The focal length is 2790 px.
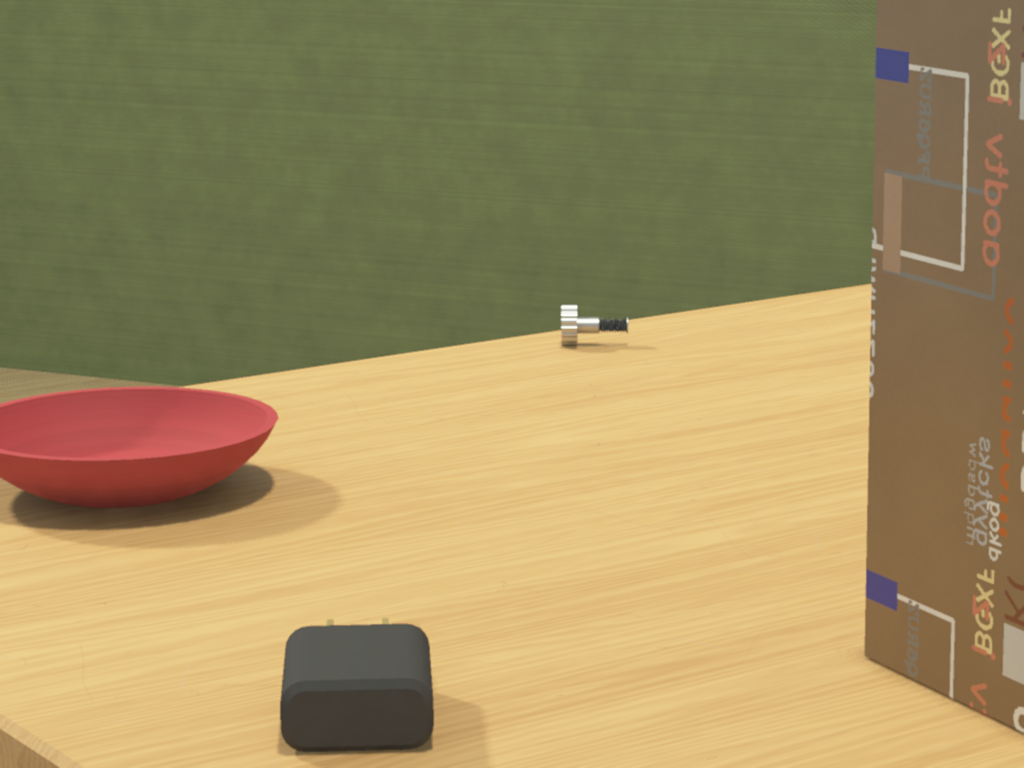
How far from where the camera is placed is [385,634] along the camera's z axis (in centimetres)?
61.3

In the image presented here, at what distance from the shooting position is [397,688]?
58.2cm

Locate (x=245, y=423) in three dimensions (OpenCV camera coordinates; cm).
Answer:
(-7.8, 1.2, 81.4)

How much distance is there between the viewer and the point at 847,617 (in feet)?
2.212

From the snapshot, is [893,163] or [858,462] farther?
[858,462]

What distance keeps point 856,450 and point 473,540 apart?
148mm

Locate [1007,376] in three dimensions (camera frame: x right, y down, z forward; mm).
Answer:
(104, -2, 583)

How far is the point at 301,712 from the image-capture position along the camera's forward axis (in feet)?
1.910

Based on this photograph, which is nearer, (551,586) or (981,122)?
(981,122)

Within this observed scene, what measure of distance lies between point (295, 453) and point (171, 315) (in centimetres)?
417.7

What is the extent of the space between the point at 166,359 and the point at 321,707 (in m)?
4.459

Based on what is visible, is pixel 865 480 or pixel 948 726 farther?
pixel 865 480

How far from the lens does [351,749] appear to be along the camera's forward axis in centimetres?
58.6

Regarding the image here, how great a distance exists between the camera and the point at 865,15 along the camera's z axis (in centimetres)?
430.3

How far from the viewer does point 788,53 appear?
172.07 inches

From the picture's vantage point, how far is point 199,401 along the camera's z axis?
2.726 ft

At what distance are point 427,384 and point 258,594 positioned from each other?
24.1 cm

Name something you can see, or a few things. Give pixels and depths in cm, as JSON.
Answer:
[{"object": "bolt", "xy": [585, 325], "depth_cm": 98.5}, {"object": "bowl", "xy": [128, 435], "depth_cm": 82.9}]
